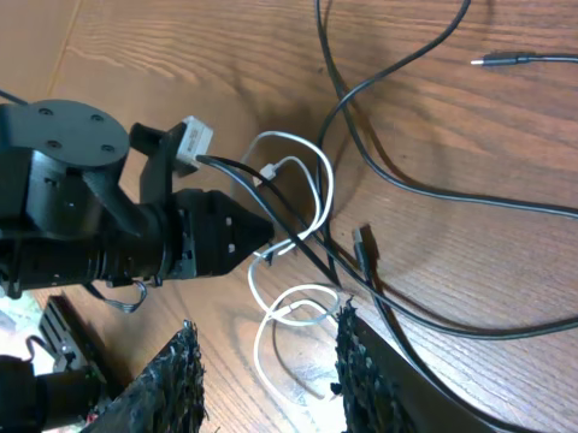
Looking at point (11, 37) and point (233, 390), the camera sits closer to point (233, 390).
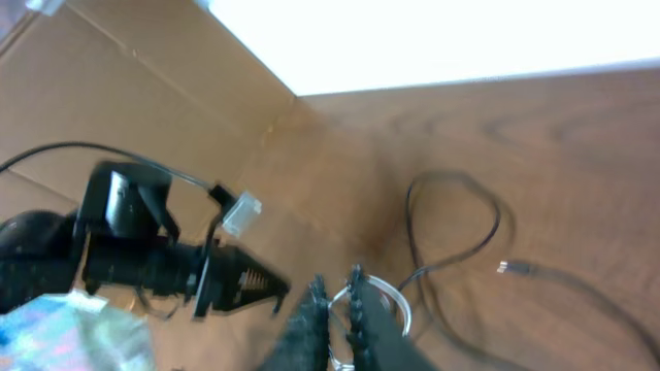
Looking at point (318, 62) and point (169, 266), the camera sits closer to point (169, 266).
